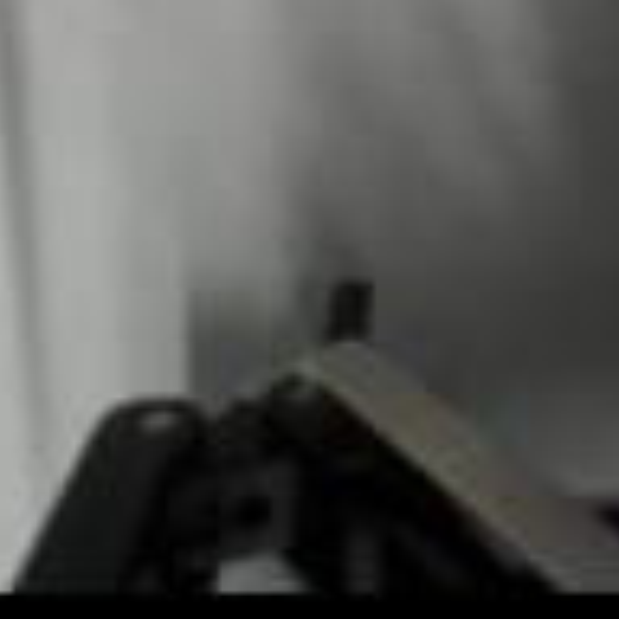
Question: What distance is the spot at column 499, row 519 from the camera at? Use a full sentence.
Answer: Relative to the camera, the spot at column 499, row 519 sits at a depth of 3.2 inches.

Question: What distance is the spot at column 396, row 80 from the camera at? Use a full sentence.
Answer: Relative to the camera, the spot at column 396, row 80 sits at a depth of 5.3 inches.

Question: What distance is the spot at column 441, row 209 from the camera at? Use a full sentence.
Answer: Relative to the camera, the spot at column 441, row 209 sits at a depth of 5.5 inches.

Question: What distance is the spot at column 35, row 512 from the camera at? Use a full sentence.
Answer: Relative to the camera, the spot at column 35, row 512 sits at a depth of 6.9 inches.

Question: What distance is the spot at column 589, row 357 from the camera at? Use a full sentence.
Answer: Relative to the camera, the spot at column 589, row 357 sits at a depth of 5.6 inches.

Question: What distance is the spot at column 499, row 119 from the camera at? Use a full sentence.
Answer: Relative to the camera, the spot at column 499, row 119 sits at a depth of 5.2 inches.

